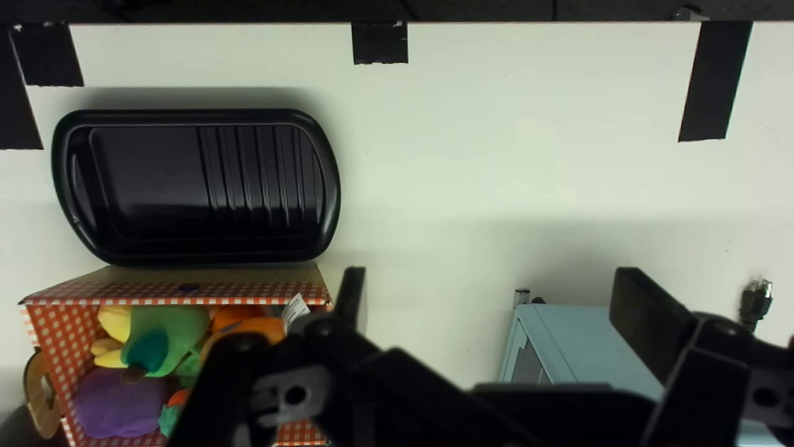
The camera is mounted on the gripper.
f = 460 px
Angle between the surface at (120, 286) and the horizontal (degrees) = 78
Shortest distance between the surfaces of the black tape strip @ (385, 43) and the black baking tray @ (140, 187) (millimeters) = 63
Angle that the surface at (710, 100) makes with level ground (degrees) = 1
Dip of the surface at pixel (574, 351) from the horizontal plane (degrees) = 85
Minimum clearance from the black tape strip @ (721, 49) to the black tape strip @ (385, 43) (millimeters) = 274
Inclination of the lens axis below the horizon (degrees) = 65
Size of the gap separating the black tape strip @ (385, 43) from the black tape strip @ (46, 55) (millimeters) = 241
